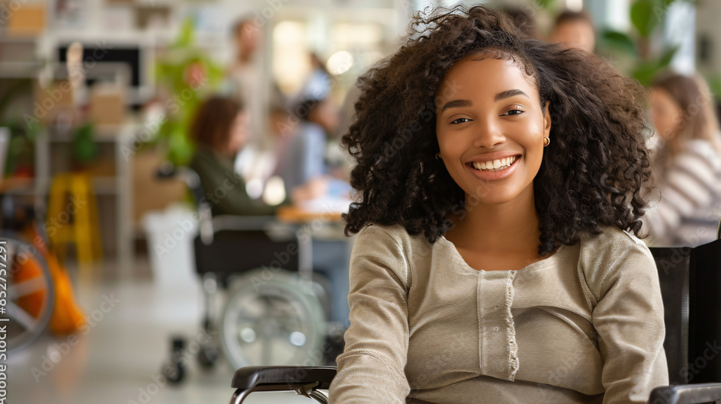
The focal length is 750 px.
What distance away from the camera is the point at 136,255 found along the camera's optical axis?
684 cm

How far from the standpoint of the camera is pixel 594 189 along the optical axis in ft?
4.12

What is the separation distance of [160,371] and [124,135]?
3687mm

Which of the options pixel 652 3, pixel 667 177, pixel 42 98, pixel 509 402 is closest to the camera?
pixel 509 402

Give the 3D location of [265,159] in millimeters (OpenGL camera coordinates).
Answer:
(-822, 366, -6475)

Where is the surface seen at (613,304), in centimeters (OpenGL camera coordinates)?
(39, -16, -114)

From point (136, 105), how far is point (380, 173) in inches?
243

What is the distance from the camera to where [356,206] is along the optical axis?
4.40 feet

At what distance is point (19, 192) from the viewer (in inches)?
249

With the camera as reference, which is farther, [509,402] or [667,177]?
[667,177]

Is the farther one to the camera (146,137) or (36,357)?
(146,137)

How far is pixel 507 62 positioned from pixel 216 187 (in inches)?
87.2

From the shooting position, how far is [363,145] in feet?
4.38

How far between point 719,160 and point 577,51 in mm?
1773

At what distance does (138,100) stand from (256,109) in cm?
112

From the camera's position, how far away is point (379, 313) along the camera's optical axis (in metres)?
1.18

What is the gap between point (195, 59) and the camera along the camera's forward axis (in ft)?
19.4

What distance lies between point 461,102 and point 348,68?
624 cm

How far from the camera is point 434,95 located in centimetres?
123

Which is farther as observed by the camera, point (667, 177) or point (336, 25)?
point (336, 25)

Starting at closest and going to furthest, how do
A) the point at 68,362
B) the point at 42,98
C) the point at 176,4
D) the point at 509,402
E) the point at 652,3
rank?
the point at 509,402 < the point at 68,362 < the point at 652,3 < the point at 42,98 < the point at 176,4

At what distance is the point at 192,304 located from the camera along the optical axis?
15.8 ft

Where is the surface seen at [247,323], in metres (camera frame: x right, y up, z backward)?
(-0.47, -0.51, -3.11)
